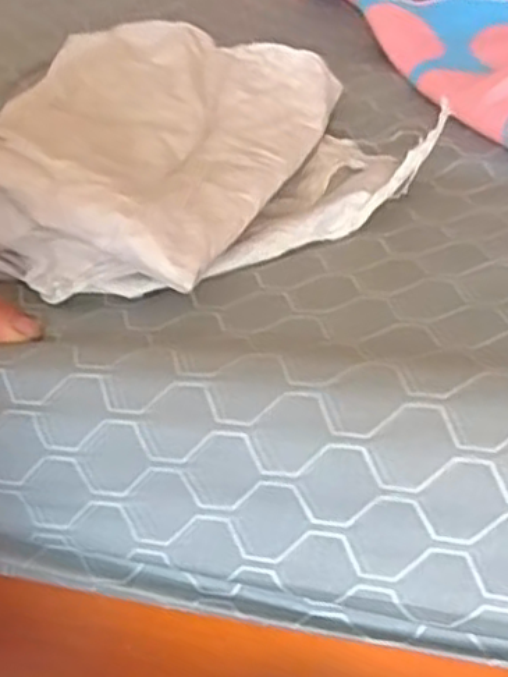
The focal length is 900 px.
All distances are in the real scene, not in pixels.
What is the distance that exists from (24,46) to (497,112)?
1.314 feet

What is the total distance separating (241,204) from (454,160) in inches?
5.14

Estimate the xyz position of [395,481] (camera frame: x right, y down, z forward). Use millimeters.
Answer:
(49, 50, 309)

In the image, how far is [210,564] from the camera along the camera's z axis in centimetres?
33.8

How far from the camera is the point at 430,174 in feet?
1.528

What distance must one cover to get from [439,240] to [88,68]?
21.4 cm

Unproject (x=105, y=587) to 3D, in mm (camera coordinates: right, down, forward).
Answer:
(-61, 101, 361)

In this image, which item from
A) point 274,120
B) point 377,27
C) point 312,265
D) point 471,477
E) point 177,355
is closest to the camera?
point 471,477

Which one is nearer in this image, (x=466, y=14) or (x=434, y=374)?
(x=434, y=374)

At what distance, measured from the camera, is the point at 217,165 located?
43.6cm

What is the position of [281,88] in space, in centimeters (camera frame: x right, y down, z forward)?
(1.5, -13.5, 50.7)

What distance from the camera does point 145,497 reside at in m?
0.344

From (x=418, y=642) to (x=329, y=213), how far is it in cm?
19.4

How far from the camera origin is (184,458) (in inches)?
13.21

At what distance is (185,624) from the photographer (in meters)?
0.378

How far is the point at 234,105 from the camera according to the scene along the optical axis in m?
0.486

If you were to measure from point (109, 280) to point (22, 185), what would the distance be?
5.2cm

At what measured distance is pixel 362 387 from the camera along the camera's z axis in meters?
0.322

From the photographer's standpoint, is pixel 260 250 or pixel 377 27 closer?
pixel 260 250

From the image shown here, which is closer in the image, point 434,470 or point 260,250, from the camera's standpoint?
point 434,470

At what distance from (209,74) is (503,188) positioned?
169 millimetres

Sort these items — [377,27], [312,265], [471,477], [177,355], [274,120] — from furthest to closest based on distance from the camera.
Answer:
[377,27] → [274,120] → [312,265] → [177,355] → [471,477]

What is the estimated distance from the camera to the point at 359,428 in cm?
31.4
